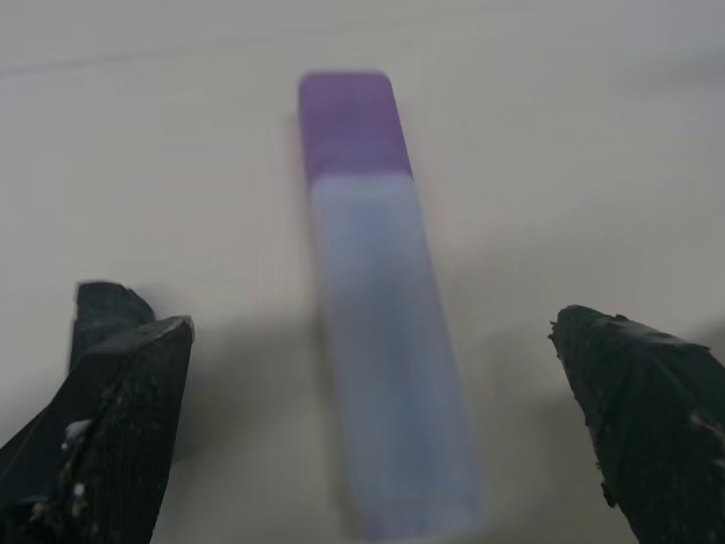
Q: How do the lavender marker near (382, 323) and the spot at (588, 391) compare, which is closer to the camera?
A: the spot at (588, 391)
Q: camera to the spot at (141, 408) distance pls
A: ~2.9 inches
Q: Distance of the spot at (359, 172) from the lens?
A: ~5.4 inches
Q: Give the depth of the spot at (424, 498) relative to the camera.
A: ~3.9 inches
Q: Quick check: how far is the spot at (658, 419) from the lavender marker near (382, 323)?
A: ~2.2 inches
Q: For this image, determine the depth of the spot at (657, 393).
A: ~2.9 inches
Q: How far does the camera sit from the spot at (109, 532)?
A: ~2.5 inches
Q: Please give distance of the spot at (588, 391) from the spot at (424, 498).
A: ~1.4 inches
